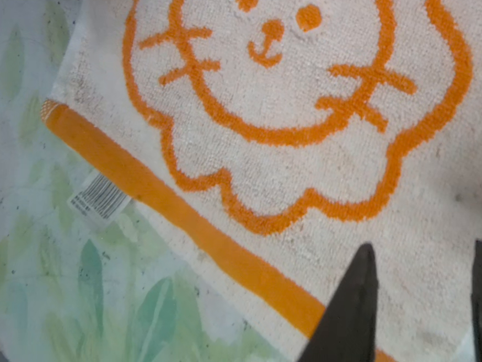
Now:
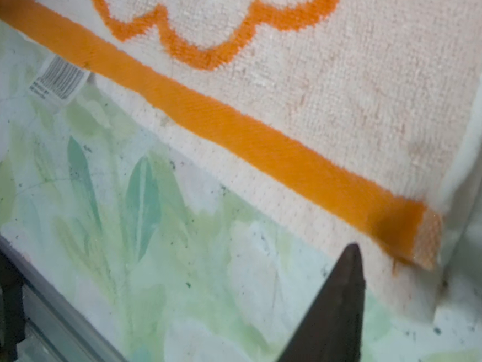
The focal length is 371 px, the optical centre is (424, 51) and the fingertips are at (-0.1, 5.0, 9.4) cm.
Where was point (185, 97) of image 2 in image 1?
[235, 252]
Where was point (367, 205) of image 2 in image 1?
out of view
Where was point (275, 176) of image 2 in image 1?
[303, 331]
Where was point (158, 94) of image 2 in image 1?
[207, 240]
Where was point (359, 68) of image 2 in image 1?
[390, 265]
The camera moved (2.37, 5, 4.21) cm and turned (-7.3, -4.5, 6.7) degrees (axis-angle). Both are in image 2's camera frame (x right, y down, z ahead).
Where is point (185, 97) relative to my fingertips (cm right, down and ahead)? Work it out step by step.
Same point in image 1: (235, 252)
Lens distortion: small
With the camera's turn undone = (235, 252) rotated by (7.3, 4.5, -6.7) degrees = (300, 206)
Disparity in x = 300 - 185 = 115 px
Pixels from centre = 300 - 424 = -124 px
Depth = (focal length * move right - pixels from centre * move ahead) / disparity = (371 * 2.37 - (-124) * 4.21) / 115 = (879.27 - (-522.04)) / 115 = 1401.31 / 115 = 12.2 cm
Right of the camera = (x - centre x) * depth / focal length = (185 - 424) * 12.2 / 371 = -7.9 cm
Down from the camera = (y - centre y) * depth / focal length = (97 - 51) * 12.2 / 371 = 1.5 cm
Offset = (right, down, depth) - fingertips = (-7.9, 1.5, 12.2) - (-0.1, 5.0, 9.4) = (-7.8, -3.5, 2.8) cm
Would the fingertips close on that exact spot? no
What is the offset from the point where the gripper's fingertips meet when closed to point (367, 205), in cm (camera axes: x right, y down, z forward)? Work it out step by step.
Same point in image 1: out of view, so can't triangulate
Estimated depth: about 10.2 cm
Right of the camera: about -1.6 cm
Down from the camera: about 3.9 cm
Offset = (right, down, depth) - fingertips = (-1.6, 3.9, 10.2) - (-0.1, 5.0, 9.4) = (-1.5, -1.1, 0.8) cm
Would the fingertips close on that exact spot? maybe
